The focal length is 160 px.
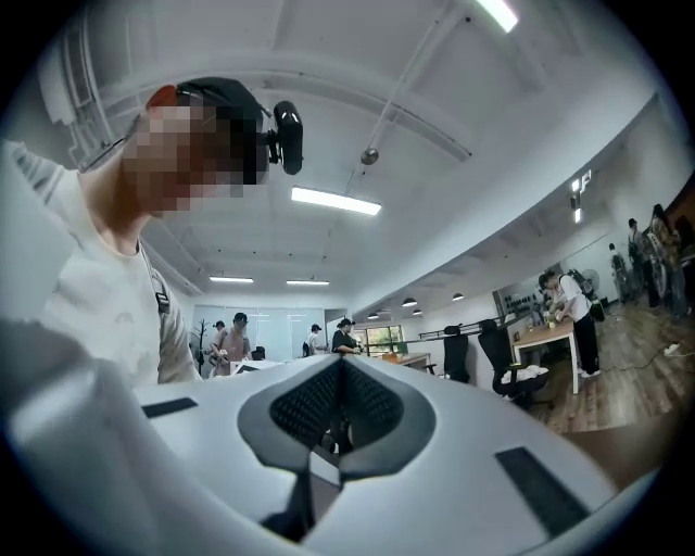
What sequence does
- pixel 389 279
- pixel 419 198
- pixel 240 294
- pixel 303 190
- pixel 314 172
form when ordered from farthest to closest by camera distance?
pixel 240 294
pixel 389 279
pixel 419 198
pixel 314 172
pixel 303 190

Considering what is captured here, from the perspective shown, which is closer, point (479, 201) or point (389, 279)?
point (479, 201)

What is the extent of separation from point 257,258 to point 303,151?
353.8cm

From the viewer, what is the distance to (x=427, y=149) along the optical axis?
1.94m

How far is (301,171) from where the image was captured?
2.28 m

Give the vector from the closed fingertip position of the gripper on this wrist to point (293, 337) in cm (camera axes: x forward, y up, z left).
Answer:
(488.2, -196.7, 164.8)

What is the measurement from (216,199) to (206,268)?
342.5cm

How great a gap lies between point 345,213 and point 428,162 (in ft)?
5.89

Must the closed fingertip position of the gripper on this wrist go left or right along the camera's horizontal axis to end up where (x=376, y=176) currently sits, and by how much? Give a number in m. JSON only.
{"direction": "right", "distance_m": 0.524}

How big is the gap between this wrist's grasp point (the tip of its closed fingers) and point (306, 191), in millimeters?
2029

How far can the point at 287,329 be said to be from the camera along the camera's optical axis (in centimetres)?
503.8

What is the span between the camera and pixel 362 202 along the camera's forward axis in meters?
2.01

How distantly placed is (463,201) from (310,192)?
7.321 feet

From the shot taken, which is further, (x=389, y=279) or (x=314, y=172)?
(x=389, y=279)

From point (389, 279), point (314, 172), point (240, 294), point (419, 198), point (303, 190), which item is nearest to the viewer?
point (303, 190)

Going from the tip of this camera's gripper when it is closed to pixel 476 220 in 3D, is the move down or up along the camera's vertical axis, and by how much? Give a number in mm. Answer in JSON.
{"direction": "up", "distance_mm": 813}

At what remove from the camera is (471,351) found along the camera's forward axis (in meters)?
1.76

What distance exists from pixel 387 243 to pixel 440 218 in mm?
1597

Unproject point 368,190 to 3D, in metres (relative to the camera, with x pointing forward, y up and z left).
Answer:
(2.738, 1.510, -0.424)

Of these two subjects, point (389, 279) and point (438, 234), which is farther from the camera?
point (389, 279)

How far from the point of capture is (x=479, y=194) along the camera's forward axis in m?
1.80

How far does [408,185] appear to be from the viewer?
8.588 ft

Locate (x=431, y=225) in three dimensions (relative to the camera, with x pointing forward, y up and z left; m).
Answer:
(2.671, 0.884, -1.548)

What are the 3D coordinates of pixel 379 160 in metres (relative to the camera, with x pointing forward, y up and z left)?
(2.163, 1.735, -0.522)

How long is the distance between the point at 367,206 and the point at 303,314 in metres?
4.34

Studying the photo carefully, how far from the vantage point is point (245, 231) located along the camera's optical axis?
136.26 inches

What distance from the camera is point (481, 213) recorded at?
5.932ft
